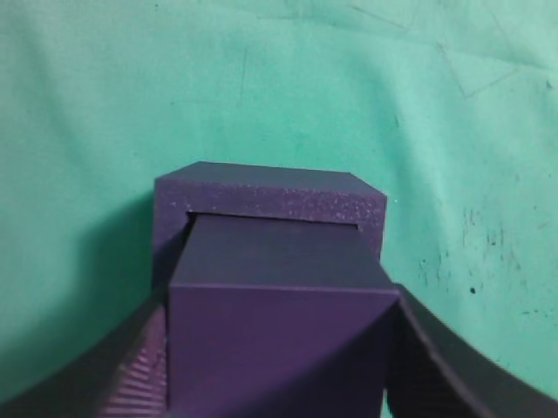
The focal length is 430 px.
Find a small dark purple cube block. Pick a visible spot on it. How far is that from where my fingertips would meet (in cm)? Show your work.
Where the fingertips would meet: at (276, 282), depth ≈ 12.1 cm
Small dark purple cube block: at (282, 304), depth ≈ 10.5 cm
Forward = object depth − fingertip depth = 10.5 − 12.1 = -1.6 cm
Right of the fingertips ≈ 0.1 cm
Down from the fingertips ≈ 0.2 cm
Distance = √(forward² + right² + down²) = √((-1.6)² + 0.1² + 0.2²) = 1.6 cm
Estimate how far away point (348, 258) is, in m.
0.124
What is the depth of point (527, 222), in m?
0.228
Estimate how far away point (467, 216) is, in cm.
22.7
